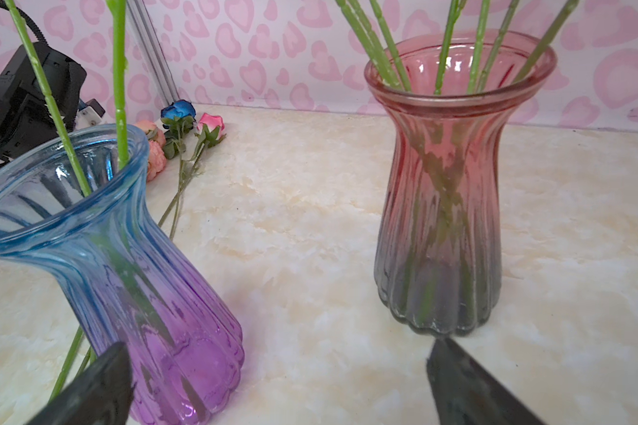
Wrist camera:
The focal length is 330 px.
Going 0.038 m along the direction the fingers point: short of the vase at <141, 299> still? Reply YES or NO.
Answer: YES
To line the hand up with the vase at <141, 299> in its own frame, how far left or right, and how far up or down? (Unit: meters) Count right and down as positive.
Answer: [-0.086, 0.068]
